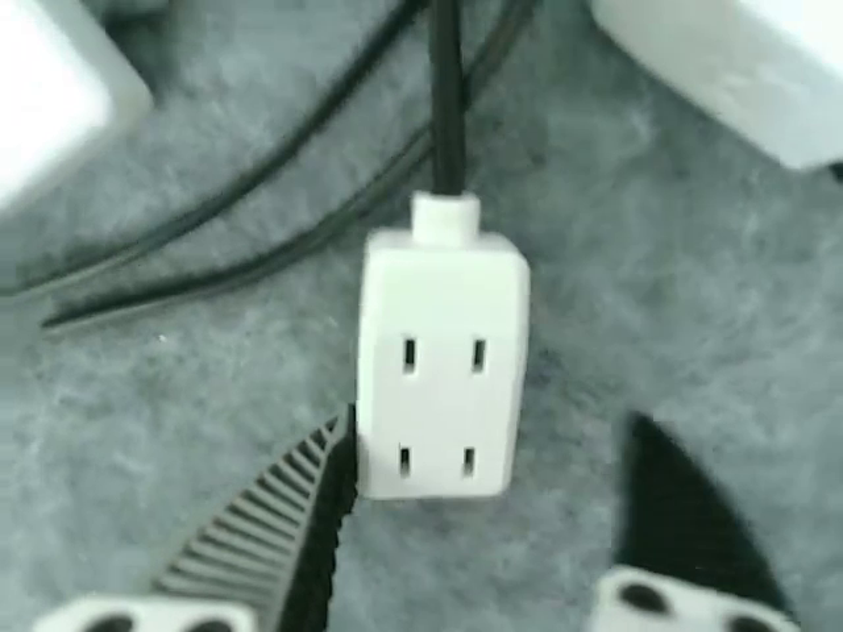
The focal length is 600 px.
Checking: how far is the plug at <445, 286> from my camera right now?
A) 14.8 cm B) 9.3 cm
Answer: B) 9.3 cm
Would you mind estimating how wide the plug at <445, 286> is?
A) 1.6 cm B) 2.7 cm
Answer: B) 2.7 cm
